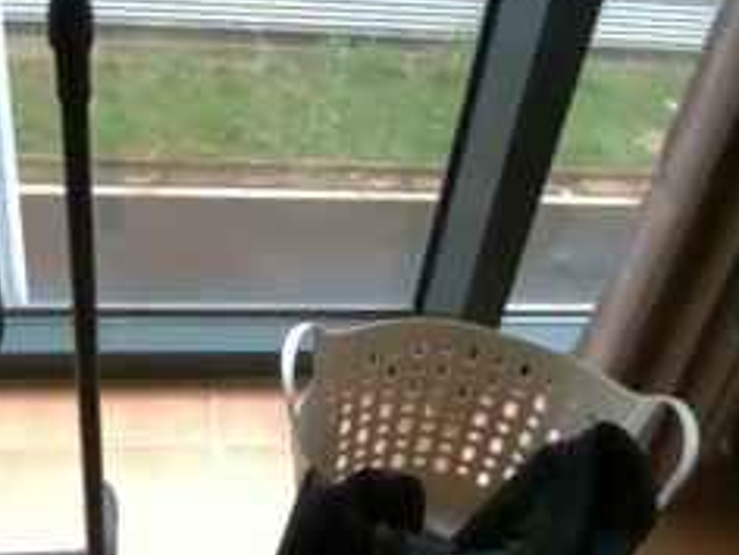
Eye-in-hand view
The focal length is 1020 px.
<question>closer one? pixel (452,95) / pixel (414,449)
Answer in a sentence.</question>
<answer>Of pixel (452,95) and pixel (414,449), nearest the camera position is pixel (414,449).</answer>
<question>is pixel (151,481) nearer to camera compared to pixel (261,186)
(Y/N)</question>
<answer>Y.</answer>
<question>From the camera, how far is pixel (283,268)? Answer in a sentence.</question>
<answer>Relative to the camera, pixel (283,268) sits at a depth of 1.40 metres.</answer>
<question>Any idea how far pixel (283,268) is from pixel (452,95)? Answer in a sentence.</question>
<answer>The segment joining pixel (283,268) and pixel (452,95) has a length of 0.33 metres.</answer>
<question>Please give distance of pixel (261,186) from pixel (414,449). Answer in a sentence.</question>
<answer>The 3D distance between pixel (261,186) and pixel (414,449) comes to 0.45 metres.</answer>
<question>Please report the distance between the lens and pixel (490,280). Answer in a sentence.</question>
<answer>From the viewpoint of this photo, pixel (490,280) is 1.34 metres away.</answer>
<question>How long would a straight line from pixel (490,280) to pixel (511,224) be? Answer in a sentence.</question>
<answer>The real-world distance between pixel (490,280) and pixel (511,224) is approximately 0.09 metres.</answer>
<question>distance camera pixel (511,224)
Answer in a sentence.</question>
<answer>From where the picture was taken, pixel (511,224) is about 1.28 metres away.</answer>
